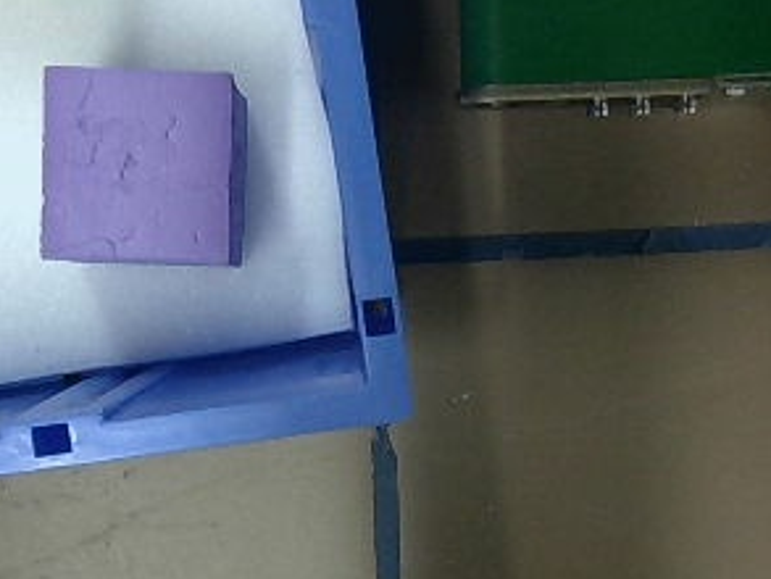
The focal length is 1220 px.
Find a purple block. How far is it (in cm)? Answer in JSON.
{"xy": [143, 146], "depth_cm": 37.5}
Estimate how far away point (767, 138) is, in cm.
46.1
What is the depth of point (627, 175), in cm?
46.4
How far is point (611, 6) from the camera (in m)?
0.39
